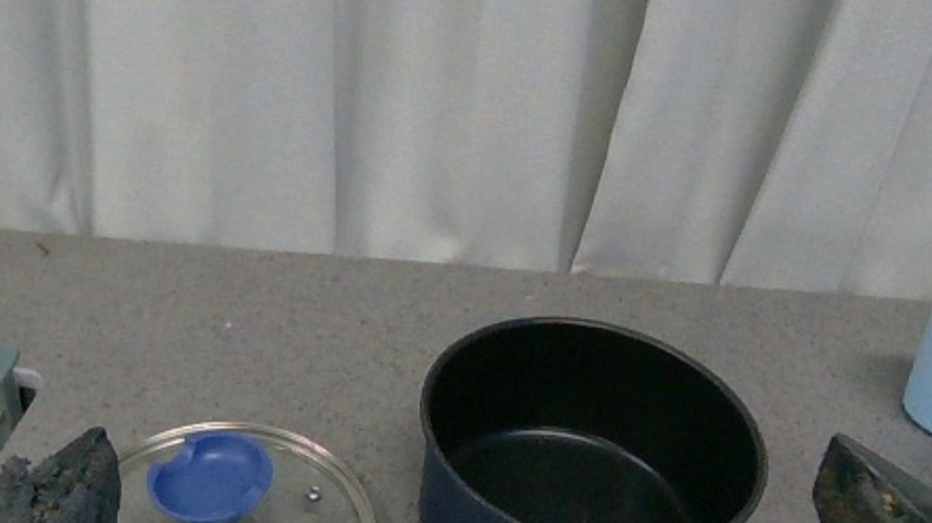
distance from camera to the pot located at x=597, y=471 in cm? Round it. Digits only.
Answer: 50
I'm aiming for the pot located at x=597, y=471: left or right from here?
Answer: right
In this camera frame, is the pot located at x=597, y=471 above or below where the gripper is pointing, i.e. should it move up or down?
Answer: down
